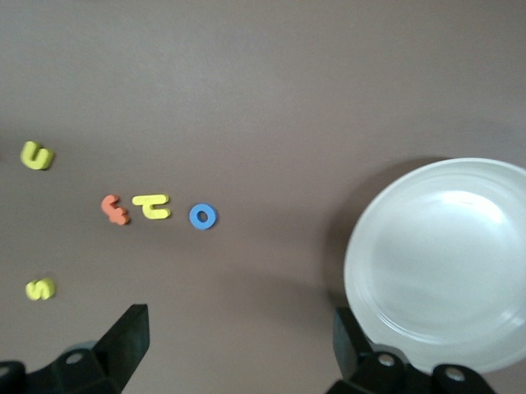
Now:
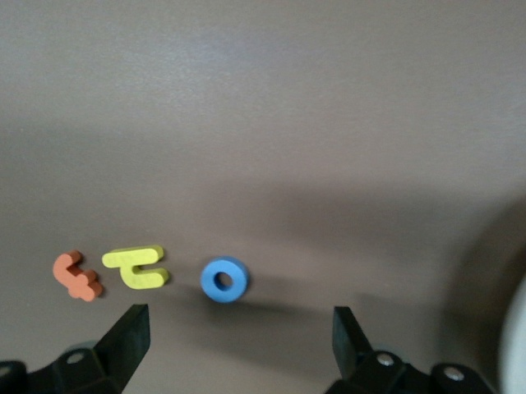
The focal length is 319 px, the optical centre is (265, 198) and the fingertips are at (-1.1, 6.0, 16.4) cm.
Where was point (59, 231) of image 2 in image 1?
[106, 182]
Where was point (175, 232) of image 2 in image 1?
[177, 187]
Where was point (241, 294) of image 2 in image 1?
[212, 225]
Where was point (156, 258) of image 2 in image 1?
[164, 201]
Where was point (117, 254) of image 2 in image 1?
[141, 197]
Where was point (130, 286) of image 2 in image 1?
[147, 217]
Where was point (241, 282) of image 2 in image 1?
[213, 218]
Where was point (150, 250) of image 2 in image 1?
[161, 196]
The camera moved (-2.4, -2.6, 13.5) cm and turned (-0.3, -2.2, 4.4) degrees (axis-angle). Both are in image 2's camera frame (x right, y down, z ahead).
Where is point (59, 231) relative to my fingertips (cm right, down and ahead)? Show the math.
In image 1: (106, 182)
Lens distortion: small
Corrected for the turn = (106, 182) rotated by (0.3, 2.2, -4.4) degrees = (120, 192)
Shift in x = 120 - 59 = 61 px
Pixels from centre = 120 - 265 = -145 px
Depth = (focal length * move right - pixels from centre * move ahead) / shift = (319 * (-2.4) - (-145) * 13.5) / 61 = (-765.6 - (-1957.5)) / 61 = 1191.9 / 61 = 19.5 cm
Right of the camera = (x - centre x) * depth / focal length = (59 - 265) * 19.5 / 319 = -12.6 cm
Down from the camera = (y - centre y) * depth / focal length = (231 - 198) * 19.5 / 319 = 2.0 cm
From the fingertips = (right, down, depth) - fingertips = (-12.6, 2.0, 19.5) - (-1.1, 6.0, 16.4) = (-11.5, -4.0, 3.1) cm
Between the fingers? no
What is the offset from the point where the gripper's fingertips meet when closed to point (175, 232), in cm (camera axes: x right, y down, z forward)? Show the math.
In image 1: (177, 187)
Lens distortion: small
Corrected for the turn = (177, 187) rotated by (0.3, 2.2, -4.4) degrees = (189, 192)
Shift in y = 192 - 232 = -40 px
Pixels from centre = 192 - 198 = -6 px
Depth = (focal length * move down - pixels from centre * move ahead) / shift = (319 * (-2.6) - (-6) * 13.5) / (-40) = (-829.4 - (-81)) / (-40) = -748.4 / (-40) = 18.7 cm
Right of the camera = (x - centre x) * depth / focal length = (175 - 265) * 18.7 / 319 = -5.3 cm
Down from the camera = (y - centre y) * depth / focal length = (232 - 198) * 18.7 / 319 = 2.0 cm
From the fingertips = (right, down, depth) - fingertips = (-5.3, 2.0, 18.7) - (-1.1, 6.0, 16.4) = (-4.2, -4.0, 2.3) cm
Between the fingers? no
